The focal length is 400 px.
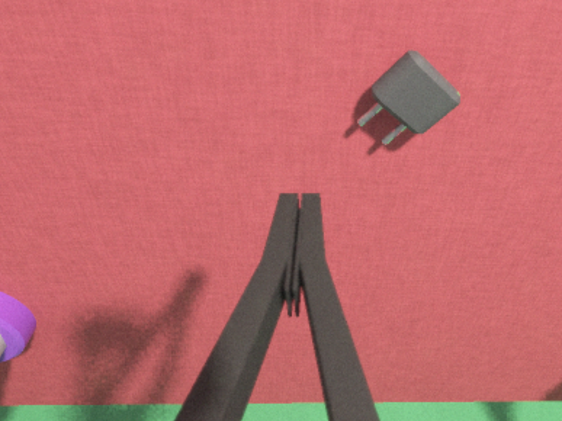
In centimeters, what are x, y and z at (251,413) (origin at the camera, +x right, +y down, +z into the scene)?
(-3.2, 27.0, 59.9)

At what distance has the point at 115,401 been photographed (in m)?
0.49

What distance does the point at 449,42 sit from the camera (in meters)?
0.18

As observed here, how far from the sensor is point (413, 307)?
0.34 metres

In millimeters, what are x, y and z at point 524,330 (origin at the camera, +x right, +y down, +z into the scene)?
(227, 110, 361)

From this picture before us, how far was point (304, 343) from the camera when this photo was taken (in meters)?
0.39

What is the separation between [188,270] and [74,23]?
187 millimetres

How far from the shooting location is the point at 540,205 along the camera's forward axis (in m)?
0.25

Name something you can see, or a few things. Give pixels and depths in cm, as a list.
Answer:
- plug [411,96]: 18.8 cm

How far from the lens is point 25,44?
20.5cm

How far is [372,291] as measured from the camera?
0.33 m

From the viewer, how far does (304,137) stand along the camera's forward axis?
0.754 feet
